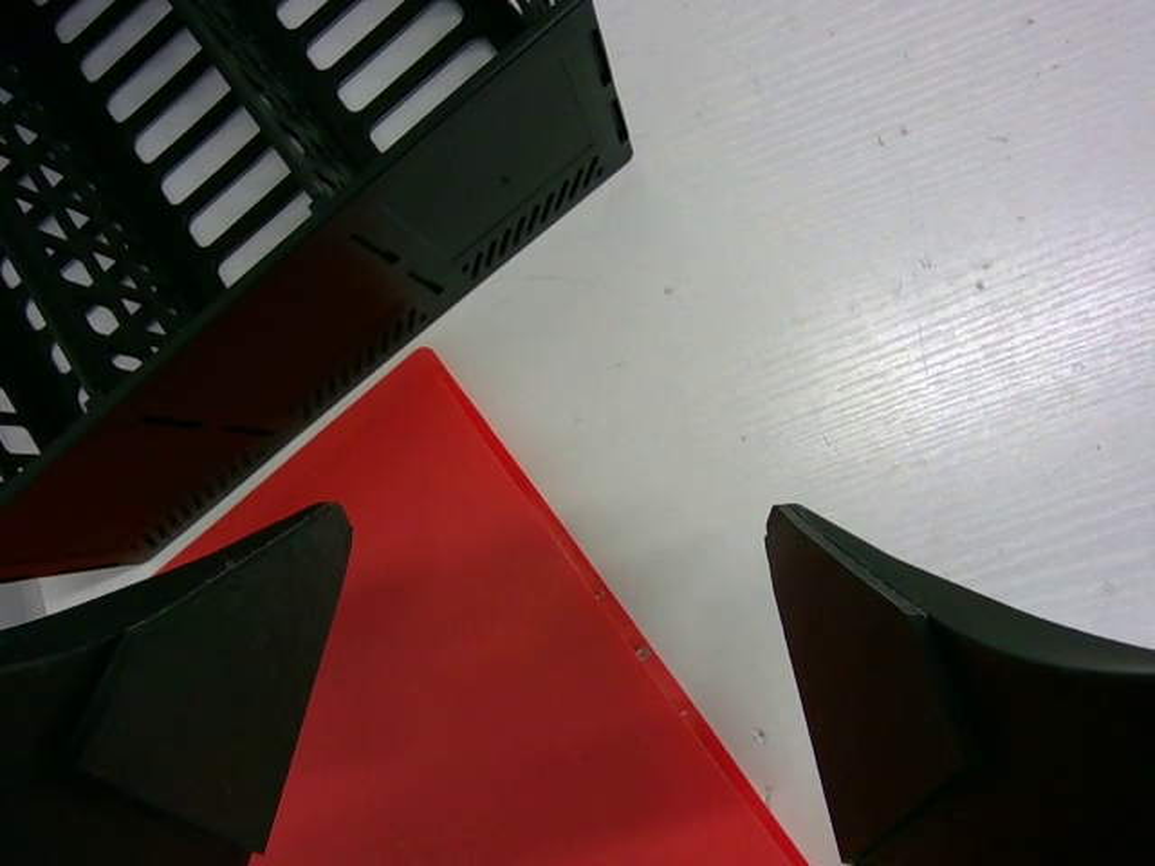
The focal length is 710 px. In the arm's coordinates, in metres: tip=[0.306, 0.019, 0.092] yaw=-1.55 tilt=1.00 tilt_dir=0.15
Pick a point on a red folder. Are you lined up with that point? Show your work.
Red folder: at (495, 720)
Going straight down, the gripper lands at: (621, 516)
Gap right in the picture ~ -0.043 m
Gap up in the picture ~ -0.068 m
Picture right, in the arm's axes = (cos(yaw), sin(yaw)) = (cos(-1.55), sin(-1.55)) = (0.021, -1.000)
Picture up, in the arm's axes = (-sin(yaw), cos(yaw)) = (1.000, 0.021)
Move = gap right * picture right + gap up * picture up = -0.043 * (0.021, -1.000) + (-0.068) * (1.000, 0.021) = (-0.069, 0.042) m
New position = tip + move = (0.306, 0.019) + (-0.069, 0.042) = (0.237, 0.061) m
Distance to move = sqrt((-0.069)**2 + 0.042**2) = 0.081 m
Lined up (within 0.02 m)? 0.081 >= 0.02, so no
